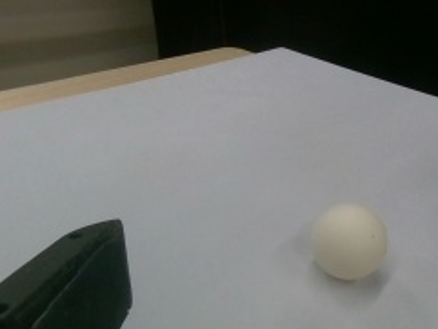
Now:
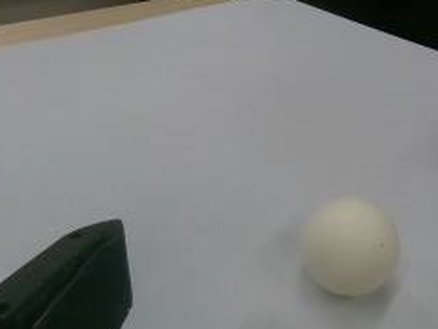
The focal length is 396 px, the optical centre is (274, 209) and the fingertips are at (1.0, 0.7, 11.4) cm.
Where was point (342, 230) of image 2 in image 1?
[343, 226]
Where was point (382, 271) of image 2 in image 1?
[374, 258]
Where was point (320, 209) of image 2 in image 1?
[324, 215]
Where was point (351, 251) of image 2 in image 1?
[349, 243]
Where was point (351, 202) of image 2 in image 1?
[349, 207]
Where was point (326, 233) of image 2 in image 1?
[329, 229]
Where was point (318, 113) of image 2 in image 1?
[323, 145]
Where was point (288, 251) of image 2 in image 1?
[300, 251]
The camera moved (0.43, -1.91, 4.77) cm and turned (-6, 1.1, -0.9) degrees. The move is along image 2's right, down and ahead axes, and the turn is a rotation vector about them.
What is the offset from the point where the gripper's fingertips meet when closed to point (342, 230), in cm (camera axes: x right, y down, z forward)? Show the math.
In image 1: (343, 226)
Lens distortion: small
With the camera's turn undone = (343, 226) rotated by (6, -1.1, 0.9) degrees = (335, 186)
Parallax in y = 186 − 230 = -44 px
Pixels from centre = 186 − 209 = -23 px
Depth = (focal length × move down − pixels from centre × move ahead) / parallax = (396 × (-1.91) − (-23) × 4.77) / (-44) = (-756.36 − (-109.71)) / (-44) = -646.65 / (-44) = 14.7 cm
Right of the camera = (x − centre x) × depth / focal length = (342 − 274) × 14.7 / 396 = 2.5 cm
Down from the camera = (y − centre y) × depth / focal length = (230 − 209) × 14.7 / 396 = 0.8 cm
From the fingertips = (right, down, depth) − fingertips = (2.5, 0.8, 14.7) − (1.0, 0.7, 11.4) = (1.5, 0.1, 3.3) cm
If I closed now, would that point be between the fingertips? no
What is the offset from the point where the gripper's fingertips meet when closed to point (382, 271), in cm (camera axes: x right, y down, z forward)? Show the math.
In image 1: (374, 258)
Lens distortion: small
With the camera's turn undone = (374, 258) rotated by (6, -1.1, 0.9) degrees = (365, 218)
Parallax in y = 218 − 271 = -53 px
Pixels from centre = 218 − 209 = 9 px
Depth = (focal length × move down − pixels from centre × move ahead) / parallax = (396 × (-1.91) − 9 × 4.77) / (-53) = (-756.36 − 42.93) / (-53) = -799.29 / (-53) = 15.1 cm
Right of the camera = (x − centre x) × depth / focal length = (382 − 274) × 15.1 / 396 = 4.1 cm
Down from the camera = (y − centre y) × depth / focal length = (271 − 209) × 15.1 / 396 = 2.4 cm
From the fingertips = (right, down, depth) − fingertips = (4.1, 2.4, 15.1) − (1.0, 0.7, 11.4) = (3.1, 1.7, 3.7) cm
If I closed now, would that point be between the fingertips? no
